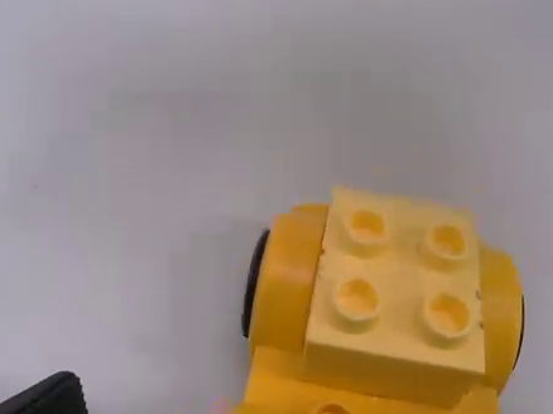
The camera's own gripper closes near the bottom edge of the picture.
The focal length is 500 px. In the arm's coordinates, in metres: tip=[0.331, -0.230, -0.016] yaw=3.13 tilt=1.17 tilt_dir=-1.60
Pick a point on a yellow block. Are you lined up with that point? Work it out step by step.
Yellow block: pixel (395, 332)
Going straight down, the gripper lands at: (323, 396)
Error right in the picture: about 0.012 m
Error up in the picture: about 0.005 m
Picture right, in the arm's axes = (cos(yaw), sin(yaw)) = (cos(3.13), sin(3.13)) = (-1.000, 0.012)
Picture up, in the arm's axes = (-sin(yaw), cos(yaw)) = (-0.012, -1.000)
Move = error right * picture right + error up * picture up = 0.012 * (-1.000, 0.012) + 0.005 * (-0.012, -1.000) = (-0.012, -0.005) m
Target = tip + move = (0.331, -0.230) + (-0.012, -0.005) = (0.319, -0.235) m
Distance to move = sqrt((-0.012)^2 + (-0.005)^2) = 0.013 m
Lined up (within 0.02 m)? 0.013 < 0.02, so yes
